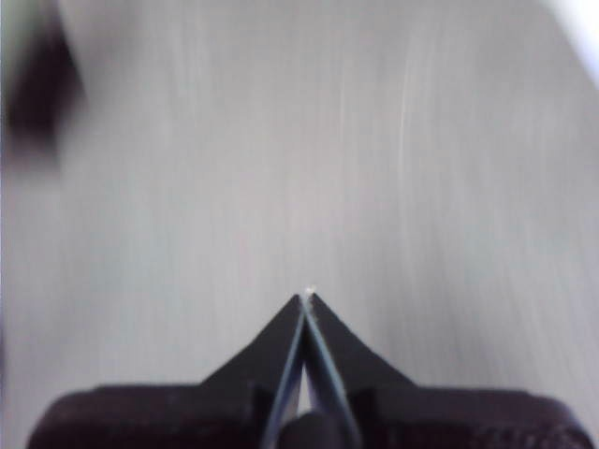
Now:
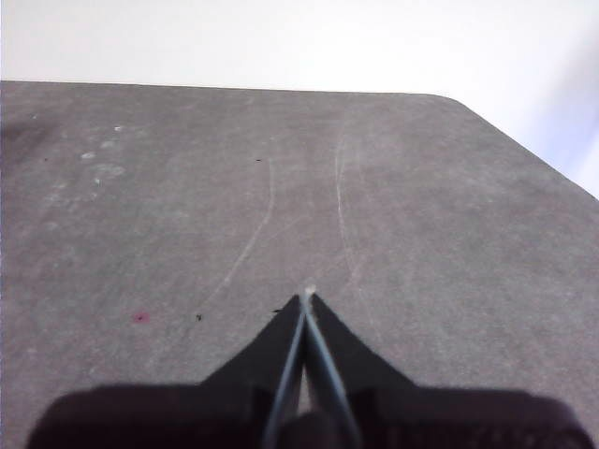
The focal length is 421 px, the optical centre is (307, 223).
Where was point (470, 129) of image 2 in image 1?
[555, 52]
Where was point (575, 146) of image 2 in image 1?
out of view
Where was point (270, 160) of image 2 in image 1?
[345, 90]
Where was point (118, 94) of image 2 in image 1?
out of view
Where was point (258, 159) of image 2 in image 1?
[334, 88]
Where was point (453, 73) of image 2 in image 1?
out of view
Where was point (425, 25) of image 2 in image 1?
out of view
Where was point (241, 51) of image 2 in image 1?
out of view
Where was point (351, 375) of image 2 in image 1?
on the gripper
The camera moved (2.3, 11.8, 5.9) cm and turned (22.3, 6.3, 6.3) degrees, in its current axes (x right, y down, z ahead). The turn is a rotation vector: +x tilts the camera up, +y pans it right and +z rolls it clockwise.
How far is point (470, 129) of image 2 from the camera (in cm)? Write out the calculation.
Match in image 1: (555, 52)
Lens distortion: small
Without the rotation = (555, 52) rotated by (-22.3, -6.3, -6.3) degrees = (470, 208)
Disparity in y = 208 - 129 = 79 px
Pixels from centre = 208 - 223 = -15 px
Depth = (focal length * move down - pixels from centre * move ahead) / disparity = (421 * 11.8 - (-15) * 5.9) / 79 = (4967.8 - (-88.5)) / 79 = 5056.3 / 79 = 64.0 cm
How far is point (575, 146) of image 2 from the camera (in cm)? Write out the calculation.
Match in image 1: out of view, so can't triangulate
Estimated depth ~ 83.6 cm
